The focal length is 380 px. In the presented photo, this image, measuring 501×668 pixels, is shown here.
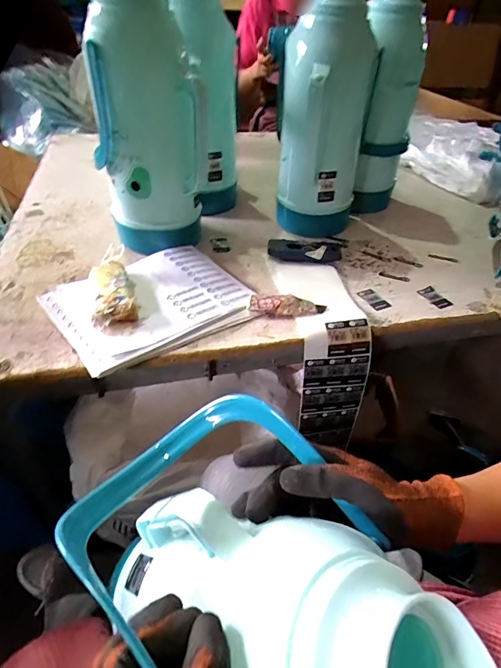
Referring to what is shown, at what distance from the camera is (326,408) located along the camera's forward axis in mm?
622

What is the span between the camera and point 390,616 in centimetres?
18.2

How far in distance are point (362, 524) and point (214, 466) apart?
246 millimetres

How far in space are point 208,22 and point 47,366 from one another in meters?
0.63

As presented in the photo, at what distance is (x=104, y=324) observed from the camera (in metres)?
0.52

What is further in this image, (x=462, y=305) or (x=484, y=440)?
(x=484, y=440)

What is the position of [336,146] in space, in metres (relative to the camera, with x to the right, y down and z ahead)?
(0.174, -0.374, 0.772)

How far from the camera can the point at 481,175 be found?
908 mm

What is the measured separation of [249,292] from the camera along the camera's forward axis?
0.62 metres

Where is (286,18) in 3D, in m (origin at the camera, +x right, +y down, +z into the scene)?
(0.139, -1.175, 1.460)

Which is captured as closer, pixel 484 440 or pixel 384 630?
pixel 384 630

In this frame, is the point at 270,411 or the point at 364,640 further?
the point at 270,411

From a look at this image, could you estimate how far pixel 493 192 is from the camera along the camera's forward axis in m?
0.89

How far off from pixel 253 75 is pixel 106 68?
3.916 feet

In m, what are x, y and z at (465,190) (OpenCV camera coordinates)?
(0.538, -0.357, 0.941)

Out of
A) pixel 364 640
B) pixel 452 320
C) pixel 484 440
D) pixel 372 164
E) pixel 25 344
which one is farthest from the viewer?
pixel 484 440

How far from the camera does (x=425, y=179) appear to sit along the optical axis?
3.406 feet

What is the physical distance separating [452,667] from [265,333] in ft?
1.35

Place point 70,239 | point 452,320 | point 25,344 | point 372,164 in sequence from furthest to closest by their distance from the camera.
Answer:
point 372,164
point 70,239
point 452,320
point 25,344

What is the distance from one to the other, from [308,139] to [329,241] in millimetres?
193

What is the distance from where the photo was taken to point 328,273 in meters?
0.67

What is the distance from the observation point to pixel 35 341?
1.747ft

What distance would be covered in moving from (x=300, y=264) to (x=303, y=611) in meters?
0.58
